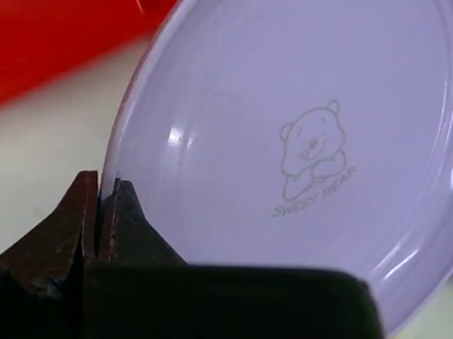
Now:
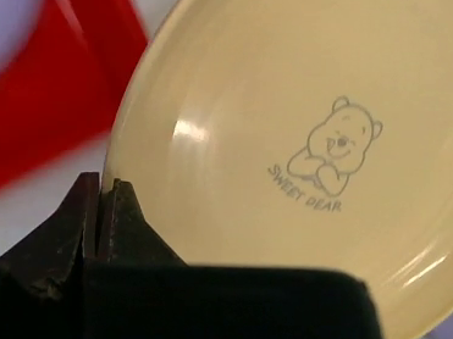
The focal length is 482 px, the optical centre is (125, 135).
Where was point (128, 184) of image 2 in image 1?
on the gripper
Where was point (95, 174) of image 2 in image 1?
on the gripper
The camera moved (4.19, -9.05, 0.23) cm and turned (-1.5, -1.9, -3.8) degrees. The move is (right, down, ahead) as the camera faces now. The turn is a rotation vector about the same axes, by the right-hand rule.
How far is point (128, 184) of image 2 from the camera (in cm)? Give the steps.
Same point in image 1: it moves with the camera, so can't triangulate
Depth ≈ 13.3 cm
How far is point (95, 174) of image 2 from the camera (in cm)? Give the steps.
Same point in image 1: it moves with the camera, so can't triangulate
Depth ≈ 14.5 cm
